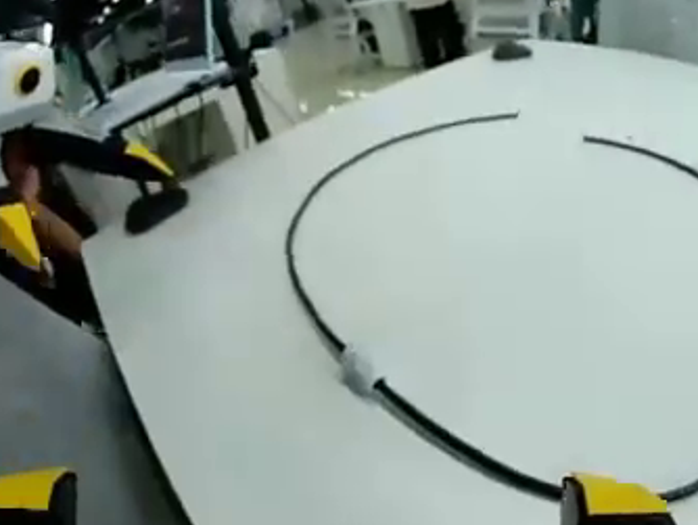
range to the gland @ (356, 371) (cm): 26.7
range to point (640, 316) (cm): 25.8
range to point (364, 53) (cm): 447.6
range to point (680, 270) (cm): 27.9
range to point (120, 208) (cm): 159.6
